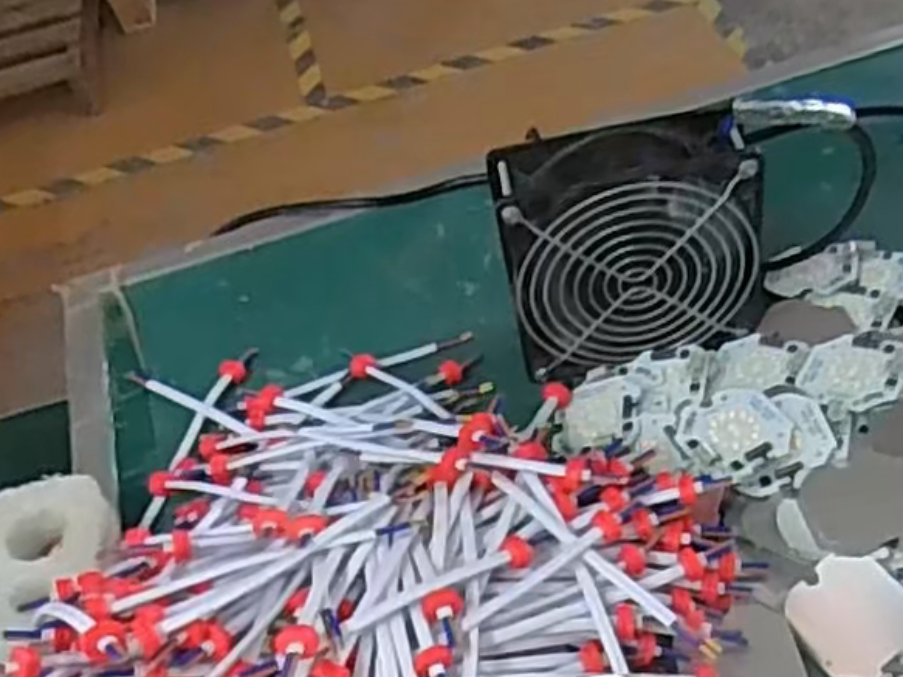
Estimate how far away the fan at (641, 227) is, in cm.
49.2
